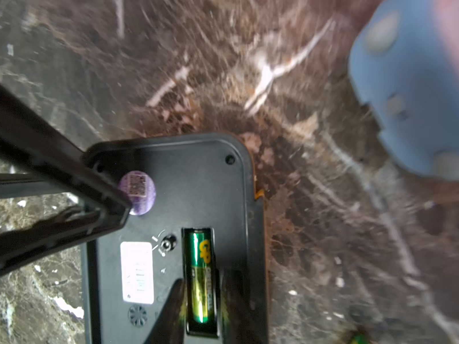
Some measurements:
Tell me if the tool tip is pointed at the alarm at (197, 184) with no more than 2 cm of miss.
no
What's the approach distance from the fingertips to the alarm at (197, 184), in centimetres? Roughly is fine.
3 cm
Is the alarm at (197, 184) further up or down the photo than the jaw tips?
up
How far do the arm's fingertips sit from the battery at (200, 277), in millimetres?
7 mm
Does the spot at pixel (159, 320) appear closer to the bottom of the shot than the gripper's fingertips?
yes
